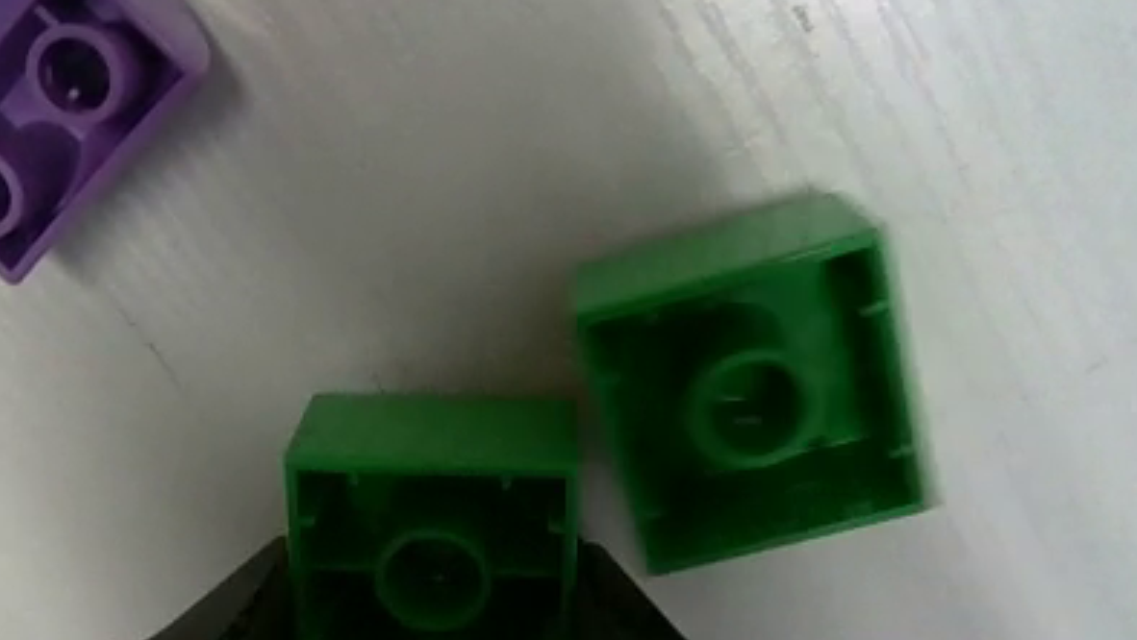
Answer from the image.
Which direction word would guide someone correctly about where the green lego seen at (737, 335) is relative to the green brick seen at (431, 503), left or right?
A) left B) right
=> B) right
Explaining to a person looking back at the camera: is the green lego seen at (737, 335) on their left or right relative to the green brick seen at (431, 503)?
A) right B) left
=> B) left
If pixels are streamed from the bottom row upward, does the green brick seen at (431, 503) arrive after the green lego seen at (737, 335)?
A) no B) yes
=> A) no
